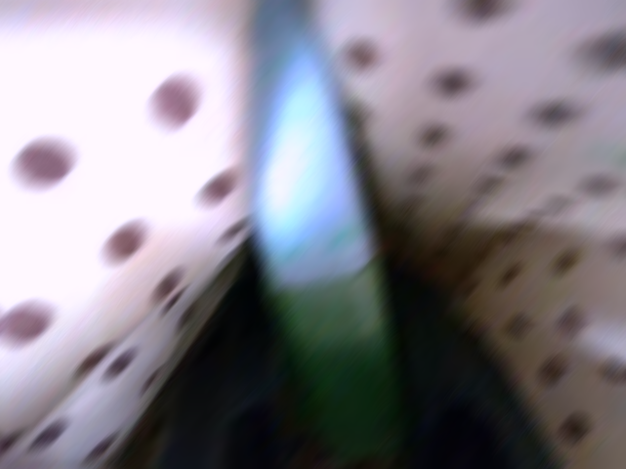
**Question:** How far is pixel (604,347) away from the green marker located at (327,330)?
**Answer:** The distance is about 4.6 cm.

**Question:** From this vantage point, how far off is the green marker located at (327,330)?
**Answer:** Looks like 6.5 cm.

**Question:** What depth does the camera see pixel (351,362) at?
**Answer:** It's about 6.7 cm away.

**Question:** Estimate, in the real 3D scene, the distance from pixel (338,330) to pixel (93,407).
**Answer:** Best guess: 4.1 cm.

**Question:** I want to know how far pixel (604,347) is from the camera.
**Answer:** Somewhere near 6.7 cm.

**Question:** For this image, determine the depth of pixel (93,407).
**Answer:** I'd estimate 6.3 cm.

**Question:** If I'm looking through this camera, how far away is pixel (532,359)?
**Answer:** It's about 7.2 cm away.

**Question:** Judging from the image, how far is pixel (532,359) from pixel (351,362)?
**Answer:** Around 3.4 cm, point to point.

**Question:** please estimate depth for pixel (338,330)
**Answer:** Its depth is about 6.5 cm.

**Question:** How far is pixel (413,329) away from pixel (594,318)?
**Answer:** approx 3.1 cm

